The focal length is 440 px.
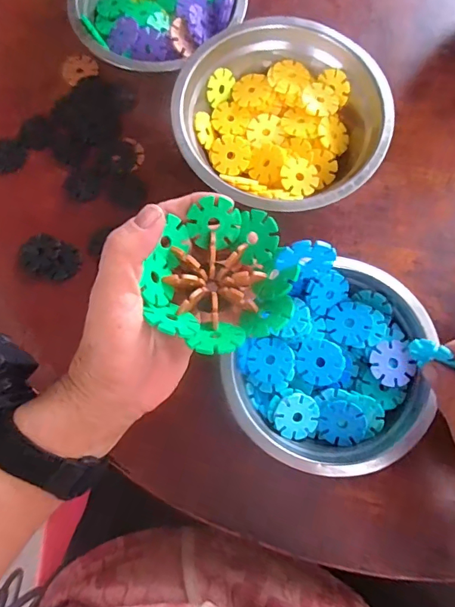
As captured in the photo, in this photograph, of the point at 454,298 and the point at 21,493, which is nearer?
the point at 21,493

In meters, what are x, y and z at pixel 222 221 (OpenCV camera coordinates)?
(-0.003, -0.049, 0.260)

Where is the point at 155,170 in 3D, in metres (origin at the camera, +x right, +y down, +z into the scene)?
(-0.061, -0.113, 0.372)

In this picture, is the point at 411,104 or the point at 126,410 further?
the point at 411,104

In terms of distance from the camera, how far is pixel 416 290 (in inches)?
13.76

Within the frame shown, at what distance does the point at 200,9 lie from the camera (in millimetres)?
362

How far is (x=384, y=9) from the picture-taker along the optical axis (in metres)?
0.412

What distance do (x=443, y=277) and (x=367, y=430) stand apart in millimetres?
142

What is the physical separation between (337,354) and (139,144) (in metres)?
0.240

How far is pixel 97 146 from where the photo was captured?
1.223 feet

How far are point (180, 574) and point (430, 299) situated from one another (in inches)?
11.01

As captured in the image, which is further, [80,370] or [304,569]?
[304,569]

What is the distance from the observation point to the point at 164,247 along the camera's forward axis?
0.252 meters

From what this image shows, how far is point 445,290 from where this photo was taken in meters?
0.355

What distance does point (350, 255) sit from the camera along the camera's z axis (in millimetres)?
359

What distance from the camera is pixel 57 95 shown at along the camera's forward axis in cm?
38.0

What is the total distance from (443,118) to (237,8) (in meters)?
0.201

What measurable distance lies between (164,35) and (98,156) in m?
0.112

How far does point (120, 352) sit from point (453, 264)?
28.1cm

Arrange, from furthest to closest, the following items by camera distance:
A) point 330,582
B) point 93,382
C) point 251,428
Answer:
1. point 330,582
2. point 251,428
3. point 93,382

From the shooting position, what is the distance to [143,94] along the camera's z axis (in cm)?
38.3

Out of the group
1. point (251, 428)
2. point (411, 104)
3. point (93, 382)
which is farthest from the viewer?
point (411, 104)

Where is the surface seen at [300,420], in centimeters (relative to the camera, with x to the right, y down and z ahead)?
(5.0, 8.1, 30.2)
